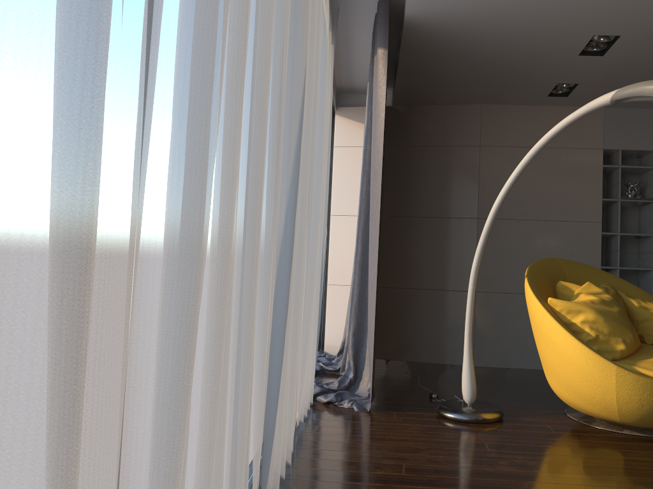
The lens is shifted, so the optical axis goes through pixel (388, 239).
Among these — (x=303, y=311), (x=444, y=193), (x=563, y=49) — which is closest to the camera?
(x=303, y=311)

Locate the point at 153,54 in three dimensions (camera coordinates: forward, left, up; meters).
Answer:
(0.72, 0.30, 0.24)

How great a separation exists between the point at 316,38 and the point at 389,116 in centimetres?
290

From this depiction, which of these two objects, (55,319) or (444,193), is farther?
(444,193)

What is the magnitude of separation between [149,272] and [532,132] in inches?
196

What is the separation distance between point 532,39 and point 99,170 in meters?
3.82

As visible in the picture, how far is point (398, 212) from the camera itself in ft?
18.0

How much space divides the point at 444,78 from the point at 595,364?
109 inches

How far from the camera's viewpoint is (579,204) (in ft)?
17.4

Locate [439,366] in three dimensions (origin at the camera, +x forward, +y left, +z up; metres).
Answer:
(5.17, -0.47, -1.18)

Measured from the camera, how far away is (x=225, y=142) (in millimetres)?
1077

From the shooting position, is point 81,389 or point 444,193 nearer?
point 81,389

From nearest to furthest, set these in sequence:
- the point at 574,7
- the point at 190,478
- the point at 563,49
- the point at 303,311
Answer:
the point at 190,478, the point at 303,311, the point at 574,7, the point at 563,49

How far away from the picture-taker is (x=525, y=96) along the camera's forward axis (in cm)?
511

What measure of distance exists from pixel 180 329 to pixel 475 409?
9.10 ft

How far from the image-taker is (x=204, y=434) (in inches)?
40.3

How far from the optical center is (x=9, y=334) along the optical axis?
0.47 metres

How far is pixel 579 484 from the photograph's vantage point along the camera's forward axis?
2.36 metres

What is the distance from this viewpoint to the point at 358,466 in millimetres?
2460

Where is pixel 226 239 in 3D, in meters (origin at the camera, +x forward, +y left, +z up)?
(1.07, 0.31, 0.00)

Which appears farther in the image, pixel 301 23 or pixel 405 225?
pixel 405 225

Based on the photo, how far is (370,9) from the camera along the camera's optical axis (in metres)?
3.94

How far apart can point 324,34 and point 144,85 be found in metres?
2.61
